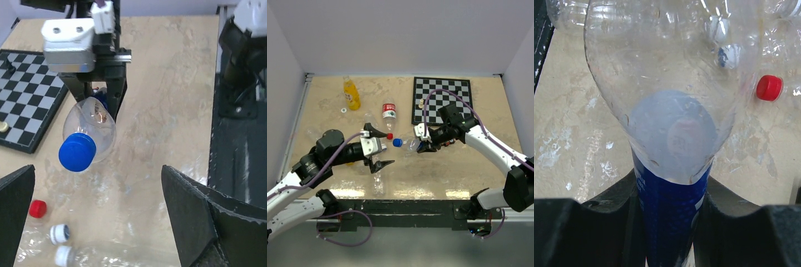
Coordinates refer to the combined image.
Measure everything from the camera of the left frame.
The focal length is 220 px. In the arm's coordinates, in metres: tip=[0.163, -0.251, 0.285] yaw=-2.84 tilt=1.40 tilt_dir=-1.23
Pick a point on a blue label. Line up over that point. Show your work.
Blue label: at (102, 98)
Where the gripper would land: (142, 230)
Gap right in the image ≈ -0.016 m
Gap up in the image ≈ 0.127 m
Image right, in the arm's axes = (cos(yaw), sin(yaw)) = (cos(-2.84), sin(-2.84)) = (-0.955, -0.297)
Image up, in the arm's axes = (-sin(yaw), cos(yaw)) = (0.297, -0.955)
Move = gap right · image right + gap up · image up = -0.016 · (-0.955, -0.297) + 0.127 · (0.297, -0.955) = (0.053, -0.117) m
Goal = tip + move = (0.163, -0.251) + (0.053, -0.117) = (0.216, -0.368) m
Distance to move = √(0.053² + (-0.117)²) = 0.128 m
Already lined up (within 0.02 m)? 0.128 ≥ 0.02, so no
